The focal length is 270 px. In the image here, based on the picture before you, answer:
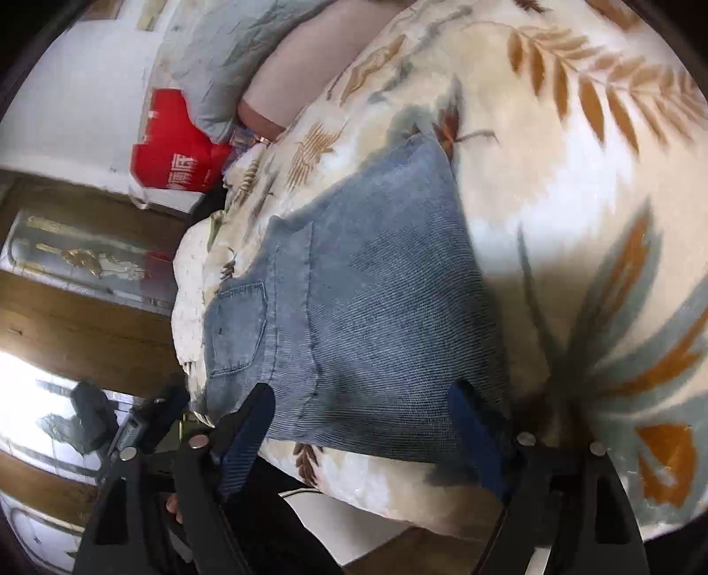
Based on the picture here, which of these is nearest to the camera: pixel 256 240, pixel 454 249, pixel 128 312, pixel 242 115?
pixel 454 249

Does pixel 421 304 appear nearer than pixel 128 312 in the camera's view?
Yes

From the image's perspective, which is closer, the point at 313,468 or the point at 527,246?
the point at 527,246

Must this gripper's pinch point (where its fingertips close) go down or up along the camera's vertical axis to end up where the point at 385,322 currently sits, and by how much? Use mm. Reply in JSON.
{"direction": "up", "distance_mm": 30}

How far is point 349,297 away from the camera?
0.152 metres

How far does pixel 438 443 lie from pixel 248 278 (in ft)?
0.899

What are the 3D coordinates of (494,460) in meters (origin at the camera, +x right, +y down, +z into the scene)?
(0.039, 0.044, 0.063)

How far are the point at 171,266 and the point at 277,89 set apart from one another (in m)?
1.010

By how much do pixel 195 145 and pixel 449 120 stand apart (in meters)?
0.803

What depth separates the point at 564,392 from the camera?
7.2cm

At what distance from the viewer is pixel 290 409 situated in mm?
175

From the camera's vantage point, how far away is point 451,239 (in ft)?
0.373

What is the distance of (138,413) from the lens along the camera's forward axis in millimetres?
180

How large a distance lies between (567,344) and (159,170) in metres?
0.943

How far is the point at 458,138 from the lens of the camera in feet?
0.407

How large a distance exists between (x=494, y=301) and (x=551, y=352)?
32mm

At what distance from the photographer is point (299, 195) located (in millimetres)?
295

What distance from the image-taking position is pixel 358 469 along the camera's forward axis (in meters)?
0.144

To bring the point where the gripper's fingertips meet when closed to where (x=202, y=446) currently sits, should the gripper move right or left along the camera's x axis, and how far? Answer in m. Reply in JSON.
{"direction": "left", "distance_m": 0.051}

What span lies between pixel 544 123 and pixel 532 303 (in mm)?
88

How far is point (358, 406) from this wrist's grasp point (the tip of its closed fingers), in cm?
1.5

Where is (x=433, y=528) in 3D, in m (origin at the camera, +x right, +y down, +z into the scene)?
(0.035, 0.102, 0.093)

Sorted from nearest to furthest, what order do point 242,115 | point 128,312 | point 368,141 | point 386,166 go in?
point 386,166
point 368,141
point 242,115
point 128,312

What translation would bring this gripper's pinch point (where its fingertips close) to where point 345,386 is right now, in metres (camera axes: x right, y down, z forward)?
(-0.008, 0.006, 0.016)

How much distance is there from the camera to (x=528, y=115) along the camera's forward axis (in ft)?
0.293

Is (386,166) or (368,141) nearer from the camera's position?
(386,166)

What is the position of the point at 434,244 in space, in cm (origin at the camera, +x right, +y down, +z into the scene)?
(3.4, -2.9, 11.8)
